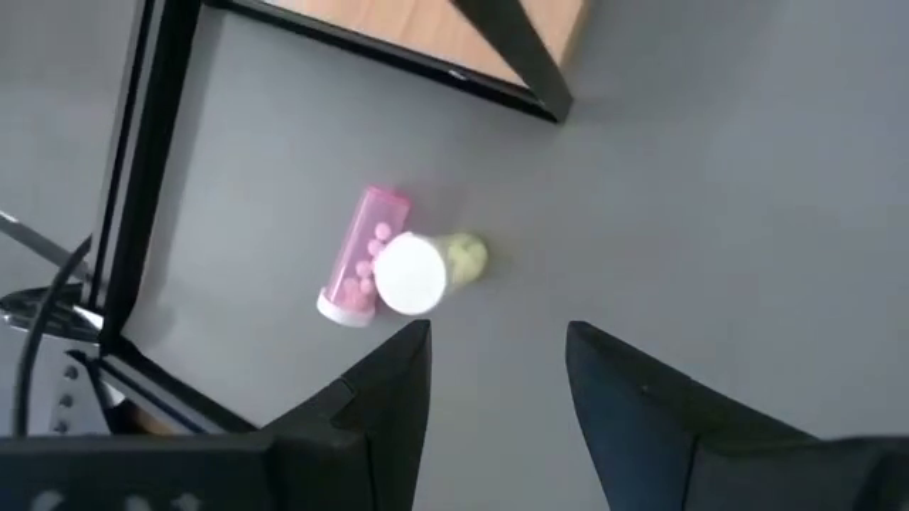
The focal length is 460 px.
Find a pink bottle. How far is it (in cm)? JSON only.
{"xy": [345, 304], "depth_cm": 21.2}
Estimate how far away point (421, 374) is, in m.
0.089
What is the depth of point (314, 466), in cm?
4.3
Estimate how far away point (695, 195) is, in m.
0.177
